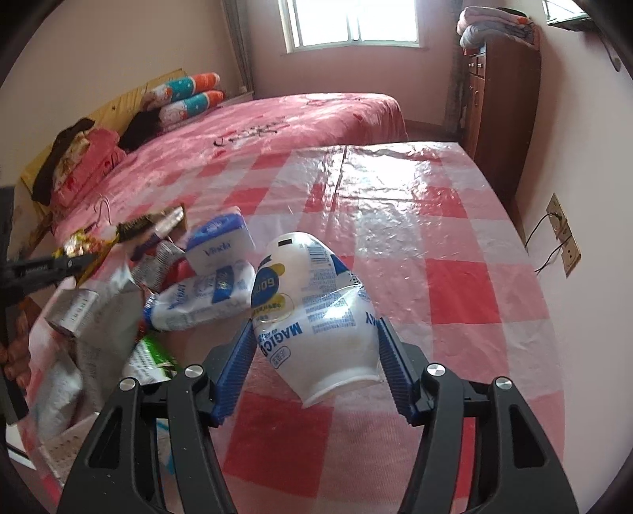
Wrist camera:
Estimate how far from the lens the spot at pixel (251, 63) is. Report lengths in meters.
2.120 m
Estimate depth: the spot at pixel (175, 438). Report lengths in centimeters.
4.0 cm
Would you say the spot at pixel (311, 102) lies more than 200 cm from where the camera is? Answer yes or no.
no
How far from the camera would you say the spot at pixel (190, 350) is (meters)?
0.153 m
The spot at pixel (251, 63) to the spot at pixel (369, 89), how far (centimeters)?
147.4 cm
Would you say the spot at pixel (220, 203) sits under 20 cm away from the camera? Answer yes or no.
no
